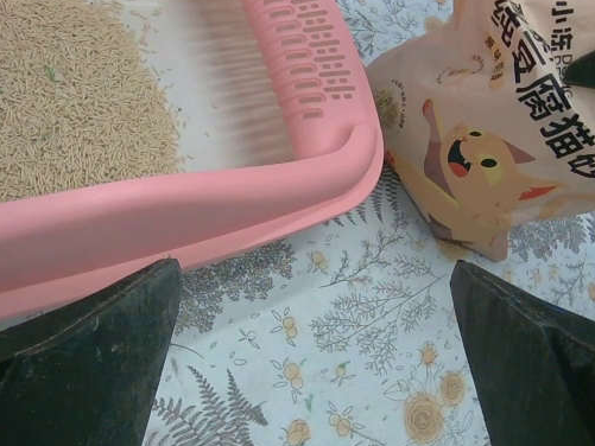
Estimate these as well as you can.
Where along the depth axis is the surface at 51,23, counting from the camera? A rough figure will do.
35 centimeters

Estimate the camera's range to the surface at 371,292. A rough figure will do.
41 centimeters

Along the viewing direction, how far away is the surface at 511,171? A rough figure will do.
34 centimeters

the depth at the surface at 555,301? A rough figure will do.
50 centimeters

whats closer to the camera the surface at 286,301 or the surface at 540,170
the surface at 540,170

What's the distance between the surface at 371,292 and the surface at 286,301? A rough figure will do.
8 centimeters

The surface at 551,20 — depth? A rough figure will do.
30 centimeters

